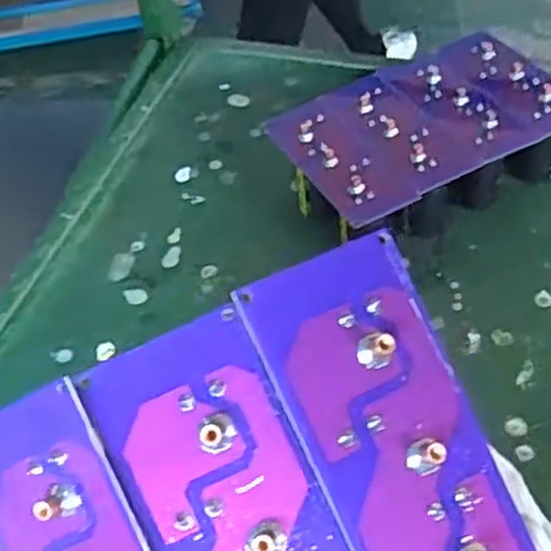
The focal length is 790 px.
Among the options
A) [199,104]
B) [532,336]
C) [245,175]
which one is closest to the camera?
[532,336]

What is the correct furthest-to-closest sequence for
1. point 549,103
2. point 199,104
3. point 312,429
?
1. point 199,104
2. point 549,103
3. point 312,429

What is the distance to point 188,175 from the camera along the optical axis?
67.3cm

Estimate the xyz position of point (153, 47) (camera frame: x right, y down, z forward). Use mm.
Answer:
(-119, -220, 802)

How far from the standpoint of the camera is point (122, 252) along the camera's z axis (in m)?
0.614

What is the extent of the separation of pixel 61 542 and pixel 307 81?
23.06 inches

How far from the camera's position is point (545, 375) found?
495 millimetres

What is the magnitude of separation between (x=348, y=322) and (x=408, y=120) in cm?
39.7

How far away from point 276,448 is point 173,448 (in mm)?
31

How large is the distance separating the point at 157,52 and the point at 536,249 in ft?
1.395

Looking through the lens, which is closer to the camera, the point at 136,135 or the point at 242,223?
the point at 242,223

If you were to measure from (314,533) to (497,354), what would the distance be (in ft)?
1.033

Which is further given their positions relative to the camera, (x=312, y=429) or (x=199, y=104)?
(x=199, y=104)

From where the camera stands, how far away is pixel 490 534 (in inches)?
9.15

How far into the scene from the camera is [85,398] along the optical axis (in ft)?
0.778

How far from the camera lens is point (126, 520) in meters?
0.229

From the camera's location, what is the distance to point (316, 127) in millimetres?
608

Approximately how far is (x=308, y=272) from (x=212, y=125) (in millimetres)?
500

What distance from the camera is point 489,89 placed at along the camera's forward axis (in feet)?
2.038

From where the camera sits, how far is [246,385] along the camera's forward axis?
0.766 ft

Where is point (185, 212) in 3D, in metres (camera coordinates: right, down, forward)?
(-0.072, -0.049, 0.644)

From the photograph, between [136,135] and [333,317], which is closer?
[333,317]

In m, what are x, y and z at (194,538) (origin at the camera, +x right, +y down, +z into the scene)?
(-0.024, 0.079, 0.230)
